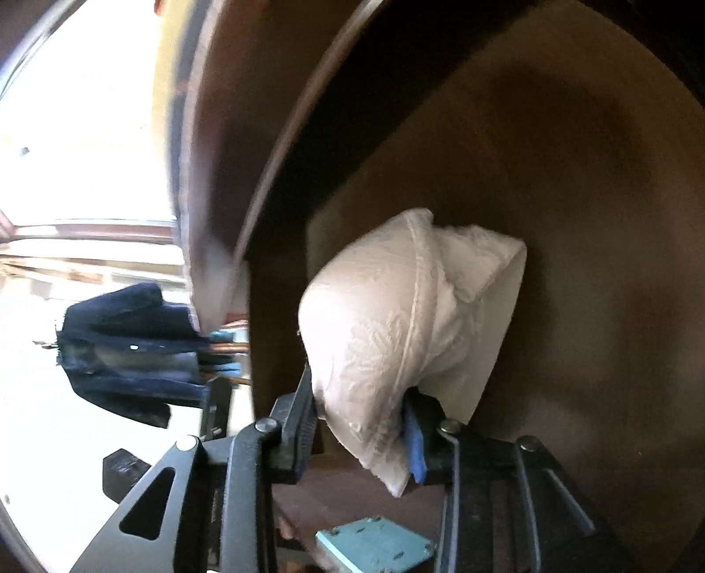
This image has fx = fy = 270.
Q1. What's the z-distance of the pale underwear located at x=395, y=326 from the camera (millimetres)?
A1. 93 millimetres

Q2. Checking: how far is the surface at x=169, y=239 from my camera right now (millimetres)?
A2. 1227 millimetres

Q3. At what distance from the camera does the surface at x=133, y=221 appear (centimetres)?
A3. 106.1 centimetres

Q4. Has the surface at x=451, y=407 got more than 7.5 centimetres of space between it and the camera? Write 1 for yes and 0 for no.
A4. 1

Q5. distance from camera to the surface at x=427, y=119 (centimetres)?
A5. 15.4 centimetres

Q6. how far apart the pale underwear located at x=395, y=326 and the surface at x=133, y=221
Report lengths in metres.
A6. 1.636 metres

